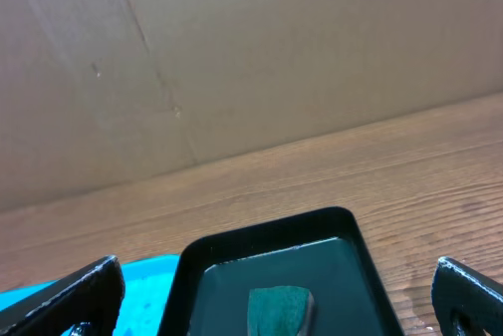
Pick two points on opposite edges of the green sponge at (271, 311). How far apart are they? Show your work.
Actual size ≈ 5.3 cm
Endpoints: (248, 311), (312, 311)
Size in pixels = 312 − 248 = 64 px
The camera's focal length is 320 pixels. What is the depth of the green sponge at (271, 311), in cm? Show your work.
Distance = focal length × actual size / size in pixels = 320 × 5.3 / 64 = 26.5 cm
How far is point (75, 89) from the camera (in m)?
0.572
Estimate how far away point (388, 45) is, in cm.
56.0
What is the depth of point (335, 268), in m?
0.321
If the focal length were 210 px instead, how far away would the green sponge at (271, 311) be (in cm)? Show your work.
Distance = focal length × actual size / size in pixels = 210 × 5.3 / 64 = 17.4 cm
